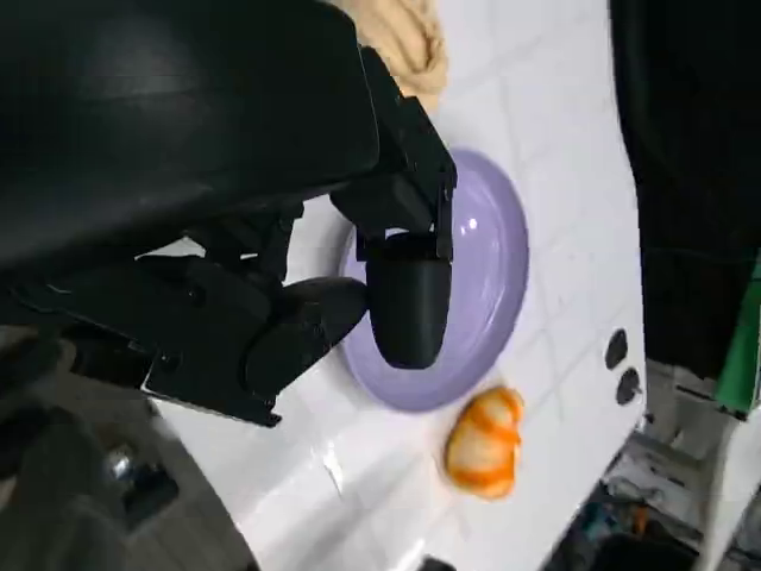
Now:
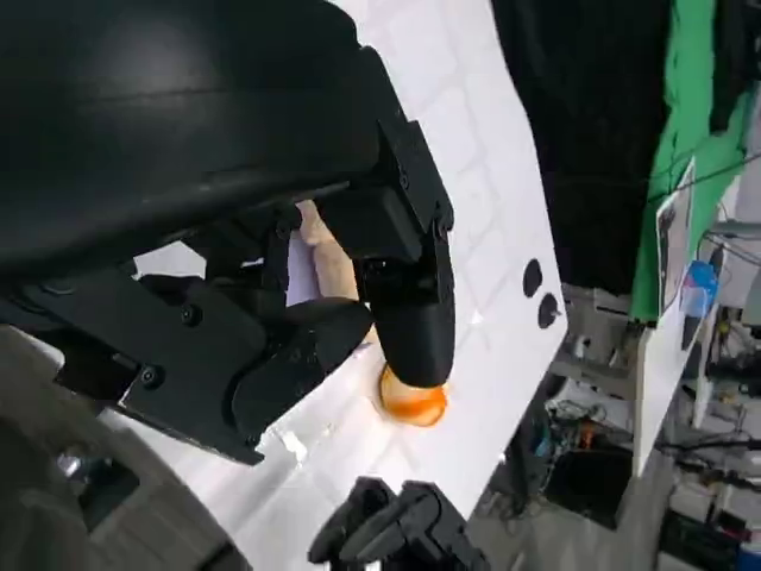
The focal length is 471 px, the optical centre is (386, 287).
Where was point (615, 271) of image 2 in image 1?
[703, 351]
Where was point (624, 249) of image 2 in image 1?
[717, 329]
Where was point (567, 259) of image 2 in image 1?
[649, 331]
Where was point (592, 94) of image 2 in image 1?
[700, 161]
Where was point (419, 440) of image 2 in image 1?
[477, 511]
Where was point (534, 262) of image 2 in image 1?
[621, 332]
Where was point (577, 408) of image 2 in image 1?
[632, 488]
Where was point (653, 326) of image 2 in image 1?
[742, 418]
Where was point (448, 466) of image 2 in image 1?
[502, 544]
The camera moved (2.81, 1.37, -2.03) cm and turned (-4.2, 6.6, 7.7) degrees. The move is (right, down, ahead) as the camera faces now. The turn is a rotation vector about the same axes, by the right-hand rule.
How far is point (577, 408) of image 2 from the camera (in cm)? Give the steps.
Match in image 1: (632, 488)
Lens distortion: small
Corrected for the turn = (632, 488) rotated by (4.2, -6.6, -7.7) degrees = (582, 411)
Parallax in x = 582 − 577 = 5 px, too small to triangulate
Depth ≈ 228.2 cm
